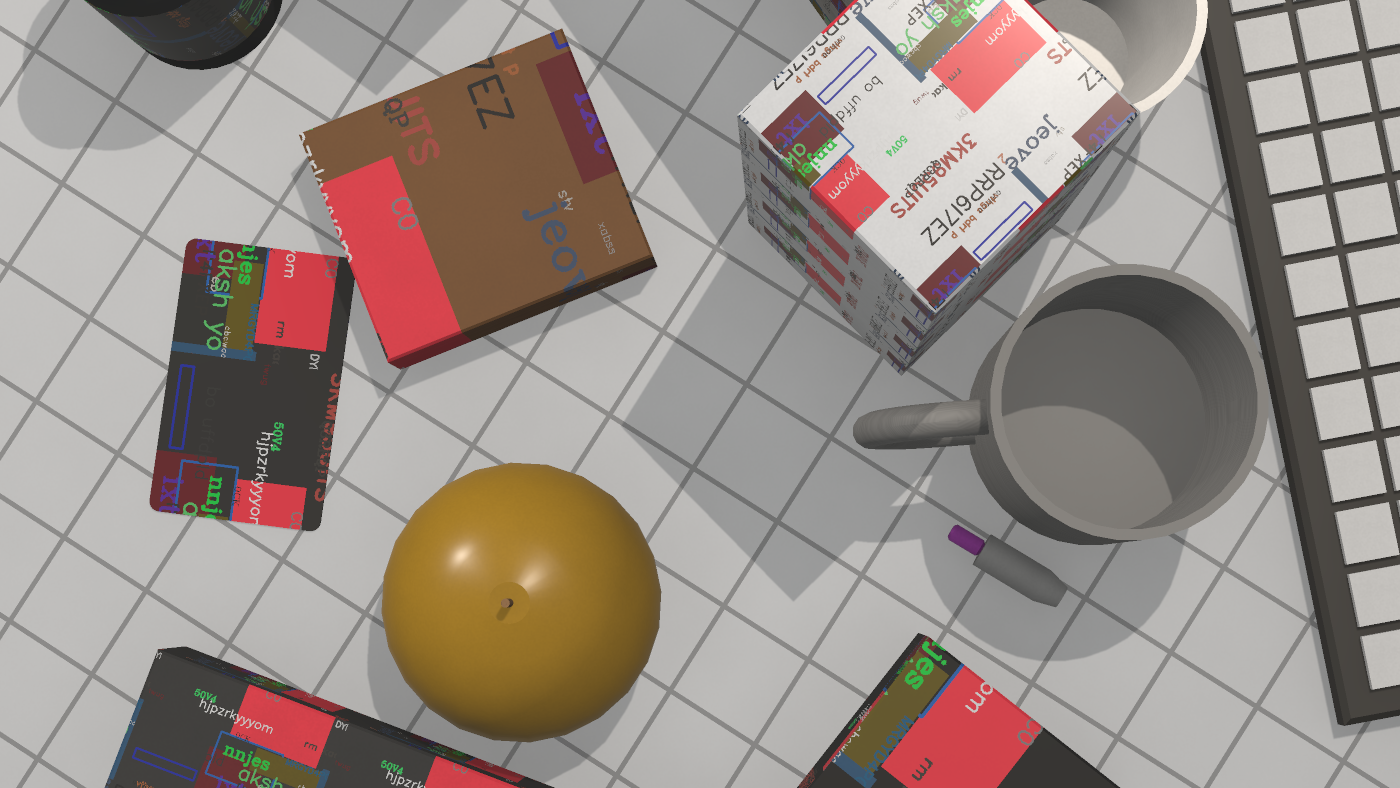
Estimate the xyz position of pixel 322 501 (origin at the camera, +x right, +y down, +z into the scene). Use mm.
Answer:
(-117, 33, 843)

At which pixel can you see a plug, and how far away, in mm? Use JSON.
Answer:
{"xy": [1011, 567], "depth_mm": 824}

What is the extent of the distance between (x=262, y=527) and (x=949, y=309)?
0.838ft

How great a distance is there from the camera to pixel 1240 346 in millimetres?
746

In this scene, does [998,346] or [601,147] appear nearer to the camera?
[998,346]

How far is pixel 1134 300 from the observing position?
0.800 meters

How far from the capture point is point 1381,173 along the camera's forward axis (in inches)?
32.41

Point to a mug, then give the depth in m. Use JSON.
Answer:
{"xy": [1105, 409], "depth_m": 0.834}

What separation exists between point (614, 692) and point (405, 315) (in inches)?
5.17

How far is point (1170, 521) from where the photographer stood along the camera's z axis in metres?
0.751

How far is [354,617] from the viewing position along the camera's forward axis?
2.758ft

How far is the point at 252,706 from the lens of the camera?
2.627ft

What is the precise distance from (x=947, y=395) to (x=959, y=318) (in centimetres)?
2.4

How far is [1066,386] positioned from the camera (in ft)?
2.738

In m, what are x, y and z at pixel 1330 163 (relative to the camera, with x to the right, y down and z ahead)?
(0.191, -0.070, 0.824)

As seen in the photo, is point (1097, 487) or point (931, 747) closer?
point (931, 747)

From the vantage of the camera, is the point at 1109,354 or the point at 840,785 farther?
the point at 1109,354

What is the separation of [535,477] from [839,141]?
18.0 cm

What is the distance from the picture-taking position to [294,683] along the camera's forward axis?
2.755 ft
